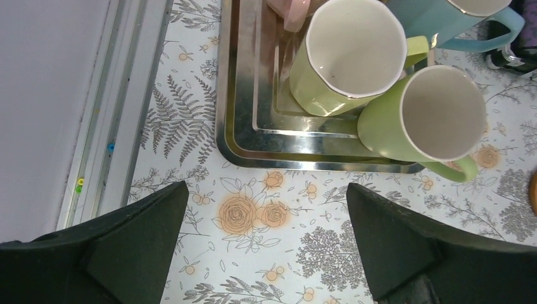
lateral correction for the pale green cup located at 422,123:
right
the yellow-green cup located at 354,54 horizontal side vs hand:
right
the tray located at 271,136 forward offset from the gripper tips along the approach axis:
134mm
sideways move to the tray located at 271,136:
4mm right
